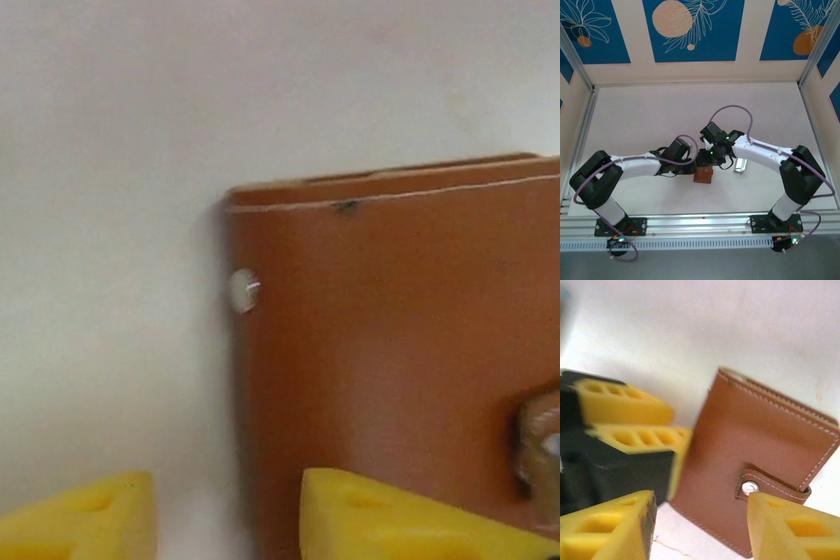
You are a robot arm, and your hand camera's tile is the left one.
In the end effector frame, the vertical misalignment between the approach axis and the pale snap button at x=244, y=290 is 3 centimeters up.
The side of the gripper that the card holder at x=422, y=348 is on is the right.
